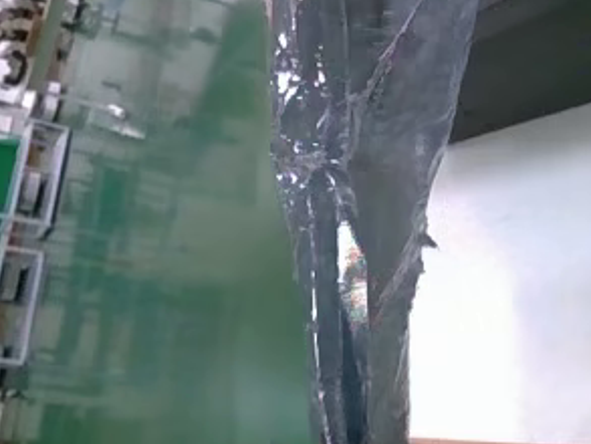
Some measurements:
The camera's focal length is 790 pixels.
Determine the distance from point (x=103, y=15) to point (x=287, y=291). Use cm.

Straight line: 456 cm.

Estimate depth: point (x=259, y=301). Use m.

Estimated at 2.90 m.

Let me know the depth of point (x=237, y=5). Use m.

Looks like 3.81 m.

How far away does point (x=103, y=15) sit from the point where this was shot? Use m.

6.52 m or so.

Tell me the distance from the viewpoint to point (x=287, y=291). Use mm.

Estimated at 2714 mm.

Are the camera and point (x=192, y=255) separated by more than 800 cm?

No

